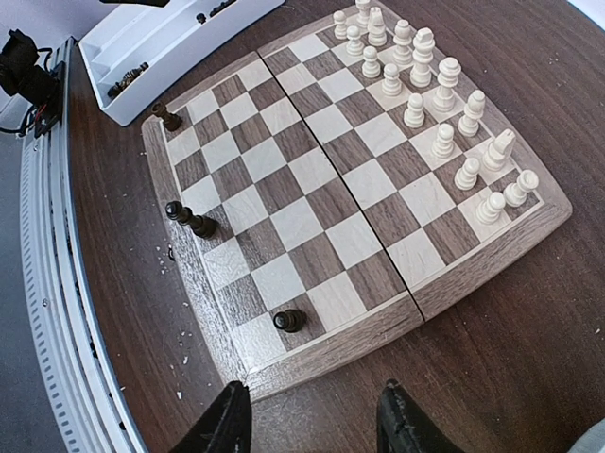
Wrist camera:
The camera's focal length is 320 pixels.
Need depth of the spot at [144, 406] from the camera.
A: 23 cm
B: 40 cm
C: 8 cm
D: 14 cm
A
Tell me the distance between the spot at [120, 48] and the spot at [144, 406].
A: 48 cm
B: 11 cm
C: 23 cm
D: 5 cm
A
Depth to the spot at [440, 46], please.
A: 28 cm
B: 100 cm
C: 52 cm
A
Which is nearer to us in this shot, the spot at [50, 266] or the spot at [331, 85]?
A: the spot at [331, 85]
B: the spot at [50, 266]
A
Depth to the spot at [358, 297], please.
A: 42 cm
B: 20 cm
B
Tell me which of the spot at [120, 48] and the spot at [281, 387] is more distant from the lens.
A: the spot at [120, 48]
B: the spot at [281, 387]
A
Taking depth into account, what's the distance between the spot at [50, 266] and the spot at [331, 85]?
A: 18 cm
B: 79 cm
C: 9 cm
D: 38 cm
D
